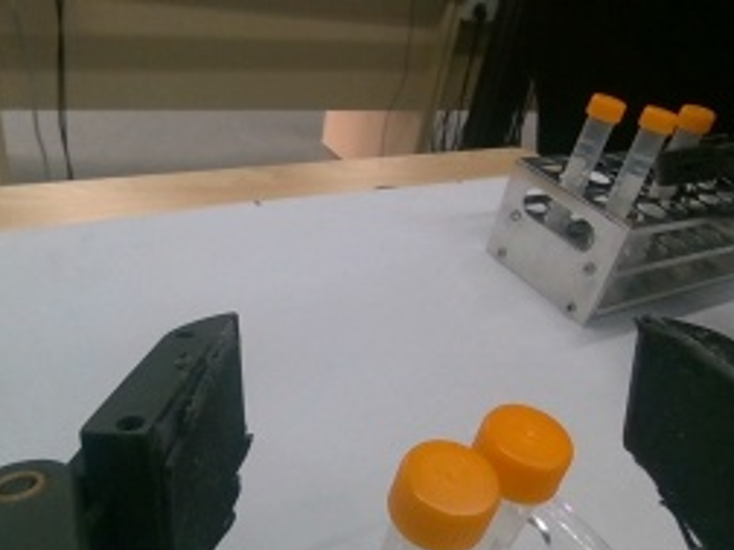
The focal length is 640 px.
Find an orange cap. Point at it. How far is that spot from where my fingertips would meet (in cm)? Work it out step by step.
Where the fingertips would meet: at (427, 360), depth ≈ 11.2 cm
Orange cap: at (444, 490), depth ≈ 12.2 cm
Forward = object depth − fingertip depth = 12.2 − 11.2 = 1.0 cm
Right of the fingertips ≈ 0.4 cm
Down from the fingertips ≈ 2.5 cm
Distance = √(forward² + right² + down²) = √(1.0² + 0.4² + 2.5²) = 2.7 cm
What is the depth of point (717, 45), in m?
1.101
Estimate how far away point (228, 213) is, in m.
0.447
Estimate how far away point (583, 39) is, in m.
1.369
